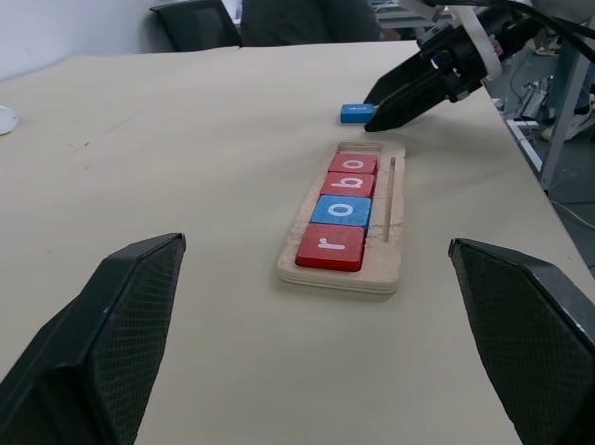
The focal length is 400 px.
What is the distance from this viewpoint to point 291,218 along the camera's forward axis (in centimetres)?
23.8

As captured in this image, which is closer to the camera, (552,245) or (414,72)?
(552,245)

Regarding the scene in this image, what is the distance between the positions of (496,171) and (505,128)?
0.240 feet

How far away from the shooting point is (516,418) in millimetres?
73

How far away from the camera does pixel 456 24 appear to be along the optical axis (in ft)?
0.936

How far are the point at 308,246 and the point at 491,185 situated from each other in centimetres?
14.2

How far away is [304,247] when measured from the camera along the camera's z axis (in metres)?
0.189

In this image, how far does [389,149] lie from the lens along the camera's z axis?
28.9 centimetres

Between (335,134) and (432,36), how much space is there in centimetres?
10.7

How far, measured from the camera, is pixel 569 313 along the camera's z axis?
0.062 m

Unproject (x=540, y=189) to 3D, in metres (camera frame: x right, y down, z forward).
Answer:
(0.156, -0.021, 0.248)

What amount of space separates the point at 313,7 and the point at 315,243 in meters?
0.954

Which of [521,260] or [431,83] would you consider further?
[431,83]

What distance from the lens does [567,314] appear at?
62 mm

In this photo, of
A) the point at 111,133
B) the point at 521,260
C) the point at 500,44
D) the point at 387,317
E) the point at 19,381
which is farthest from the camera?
the point at 111,133

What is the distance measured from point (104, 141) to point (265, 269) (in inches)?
10.82

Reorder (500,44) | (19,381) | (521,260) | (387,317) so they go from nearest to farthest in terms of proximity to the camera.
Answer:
(19,381), (521,260), (387,317), (500,44)

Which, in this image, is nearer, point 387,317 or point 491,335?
point 491,335

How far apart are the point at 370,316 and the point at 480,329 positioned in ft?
0.256

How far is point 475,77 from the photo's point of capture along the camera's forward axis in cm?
29.1

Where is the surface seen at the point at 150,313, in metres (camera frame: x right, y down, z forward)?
(-0.029, 0.018, 0.075)

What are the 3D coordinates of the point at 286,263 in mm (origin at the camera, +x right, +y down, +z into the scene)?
(-5, 20, 187)

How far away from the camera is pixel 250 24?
1034 mm
